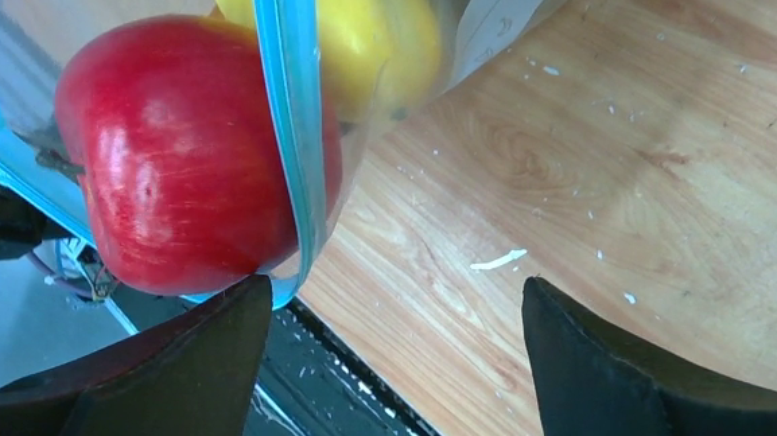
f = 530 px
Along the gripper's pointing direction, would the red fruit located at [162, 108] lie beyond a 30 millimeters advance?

no

